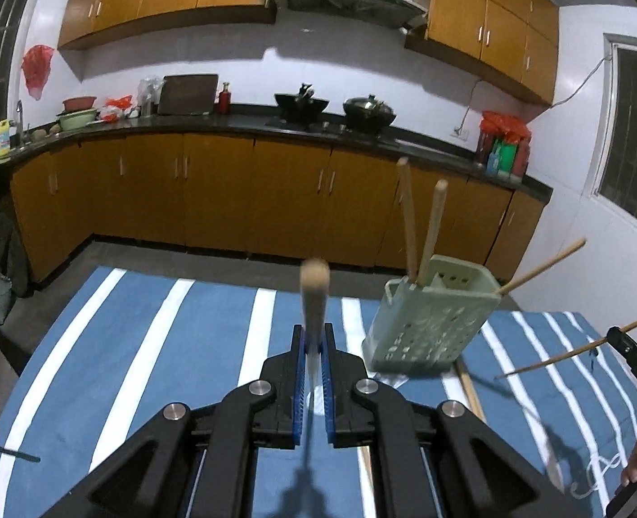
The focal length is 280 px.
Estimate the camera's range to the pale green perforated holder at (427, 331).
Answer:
28.7 centimeters
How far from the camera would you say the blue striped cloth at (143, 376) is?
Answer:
24.8 centimeters
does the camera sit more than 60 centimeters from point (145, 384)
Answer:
no
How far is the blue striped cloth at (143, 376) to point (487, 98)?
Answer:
243.3 centimeters
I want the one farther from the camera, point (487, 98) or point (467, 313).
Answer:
point (487, 98)
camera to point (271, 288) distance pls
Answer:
142.4 centimeters
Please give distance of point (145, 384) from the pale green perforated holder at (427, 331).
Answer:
32.3 centimeters
